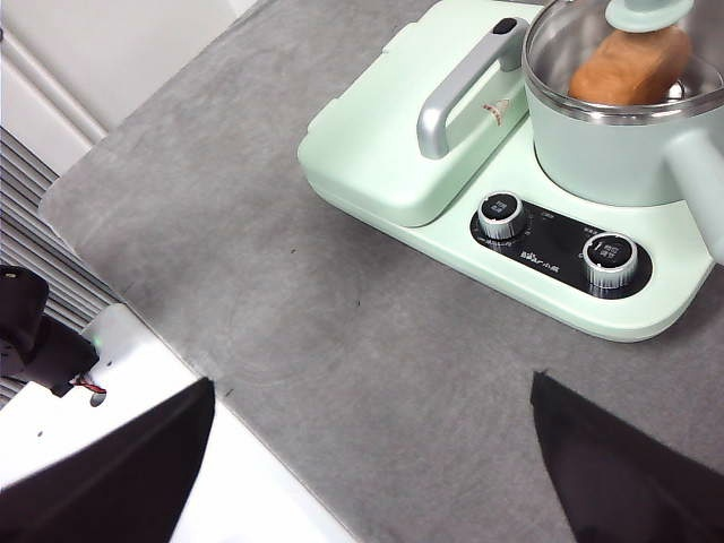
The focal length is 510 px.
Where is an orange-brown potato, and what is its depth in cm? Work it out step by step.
Pixel: (631, 70)
Endpoints: (576, 71), (687, 63)
Span in pixels = sqrt((687 - 576)^2 + (71 - 63)^2) = 111 px
True span: about 7.4 cm
Depth = focal length * true span / span in pixels = 510 * 7.4 / 111 = 34.0 cm
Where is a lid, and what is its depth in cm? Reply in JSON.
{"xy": [380, 152], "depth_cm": 44.8}
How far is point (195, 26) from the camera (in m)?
1.436
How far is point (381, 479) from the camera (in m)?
0.380
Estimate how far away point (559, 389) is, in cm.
11.0
